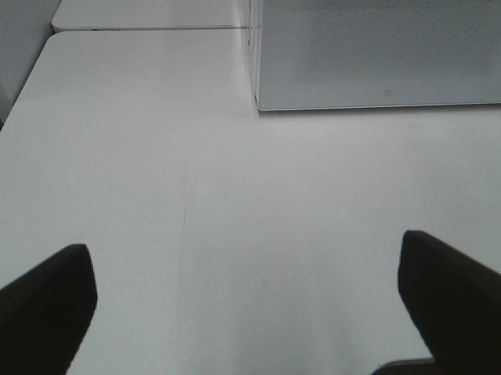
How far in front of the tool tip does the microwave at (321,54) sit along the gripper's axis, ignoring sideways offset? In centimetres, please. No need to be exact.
That'd be 38 centimetres.
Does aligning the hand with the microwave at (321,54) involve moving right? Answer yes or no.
Yes
